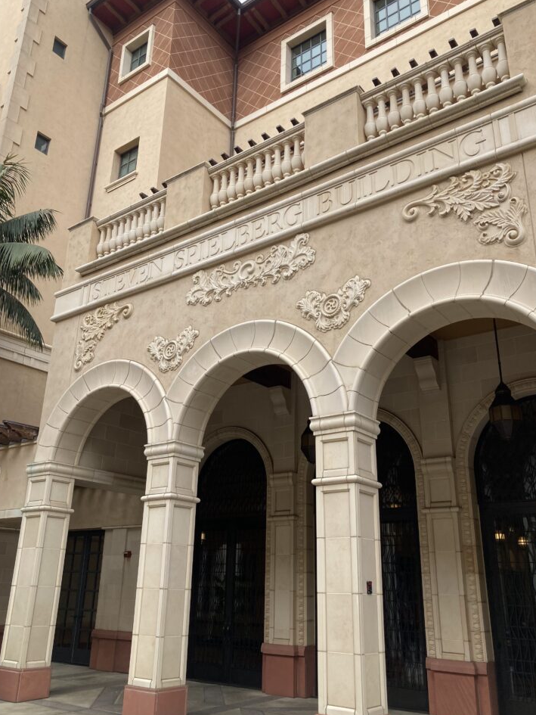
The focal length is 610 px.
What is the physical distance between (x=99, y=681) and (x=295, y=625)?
3.90 meters

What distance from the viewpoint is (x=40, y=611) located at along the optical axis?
9.54 metres

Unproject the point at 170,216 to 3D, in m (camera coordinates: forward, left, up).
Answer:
(10.25, 1.63, 2.36)

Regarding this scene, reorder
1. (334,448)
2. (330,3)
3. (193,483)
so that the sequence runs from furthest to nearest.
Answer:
1. (330,3)
2. (193,483)
3. (334,448)

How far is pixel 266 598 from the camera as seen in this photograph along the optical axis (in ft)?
34.6

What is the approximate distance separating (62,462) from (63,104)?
12204 millimetres

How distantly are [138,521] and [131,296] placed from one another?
497 centimetres

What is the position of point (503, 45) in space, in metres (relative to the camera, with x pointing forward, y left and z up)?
(7.40, -2.85, 3.78)

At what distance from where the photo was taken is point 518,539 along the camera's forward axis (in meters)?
8.75

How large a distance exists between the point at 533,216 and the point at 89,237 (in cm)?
807

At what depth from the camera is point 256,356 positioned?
846 cm

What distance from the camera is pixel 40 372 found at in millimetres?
16684

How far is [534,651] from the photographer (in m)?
8.25

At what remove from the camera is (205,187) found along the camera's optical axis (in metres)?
9.95

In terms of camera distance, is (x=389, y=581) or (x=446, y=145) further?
(x=389, y=581)

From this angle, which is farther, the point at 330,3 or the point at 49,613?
the point at 330,3

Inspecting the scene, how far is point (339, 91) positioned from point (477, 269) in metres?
8.86

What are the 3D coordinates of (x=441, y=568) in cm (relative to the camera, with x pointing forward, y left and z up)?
(887, -248, -302)

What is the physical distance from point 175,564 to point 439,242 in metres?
5.33

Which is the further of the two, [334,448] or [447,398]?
[447,398]

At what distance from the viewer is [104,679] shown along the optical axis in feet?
37.1

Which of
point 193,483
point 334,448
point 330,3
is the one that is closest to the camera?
point 334,448

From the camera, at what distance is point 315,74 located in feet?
47.6
